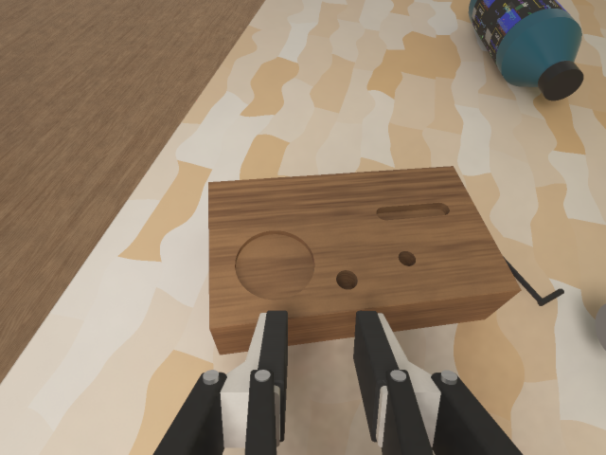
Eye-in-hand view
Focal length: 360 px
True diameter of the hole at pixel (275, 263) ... 0.040 m
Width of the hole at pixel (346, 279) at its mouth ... 0.011 m
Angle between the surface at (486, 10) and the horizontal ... 80 degrees
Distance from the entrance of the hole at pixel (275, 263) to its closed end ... 0.003 m
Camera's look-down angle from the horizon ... 54 degrees
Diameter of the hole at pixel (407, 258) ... 0.009 m
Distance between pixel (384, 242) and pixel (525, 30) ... 0.269 m
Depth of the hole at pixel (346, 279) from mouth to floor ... 0.011 m
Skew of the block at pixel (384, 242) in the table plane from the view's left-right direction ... 9 degrees
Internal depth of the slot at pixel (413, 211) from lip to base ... 0.006 m
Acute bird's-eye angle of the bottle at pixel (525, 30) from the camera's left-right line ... 89 degrees
